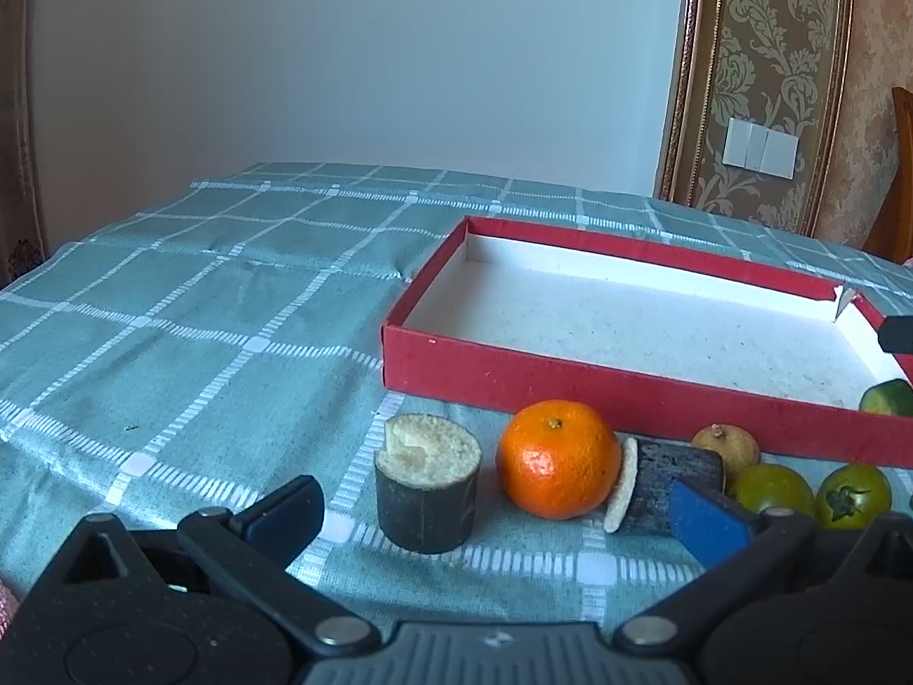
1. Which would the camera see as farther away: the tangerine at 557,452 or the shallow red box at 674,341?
shallow red box
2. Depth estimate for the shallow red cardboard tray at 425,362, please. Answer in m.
0.226
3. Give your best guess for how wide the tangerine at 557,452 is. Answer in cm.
4.3
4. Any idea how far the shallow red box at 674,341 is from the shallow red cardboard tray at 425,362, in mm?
166
